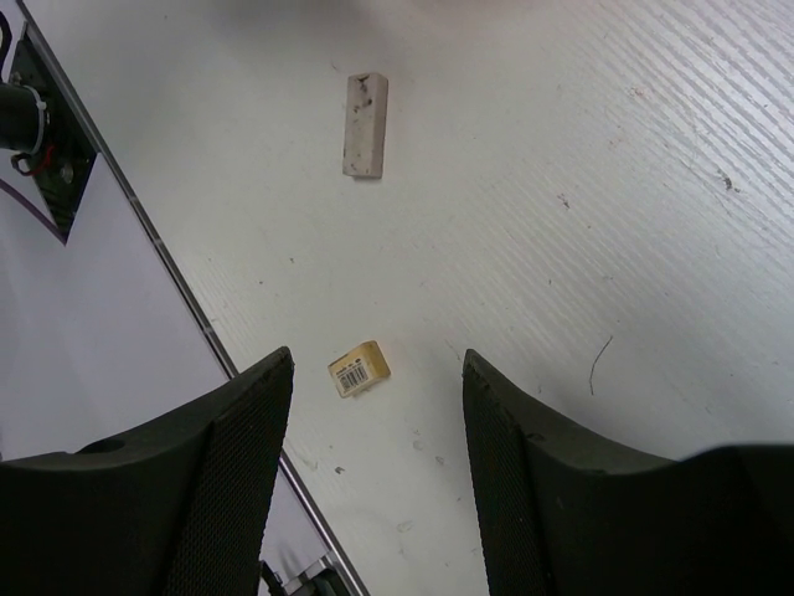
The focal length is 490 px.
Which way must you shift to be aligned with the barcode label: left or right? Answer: left
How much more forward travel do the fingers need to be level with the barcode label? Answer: 6.4 cm
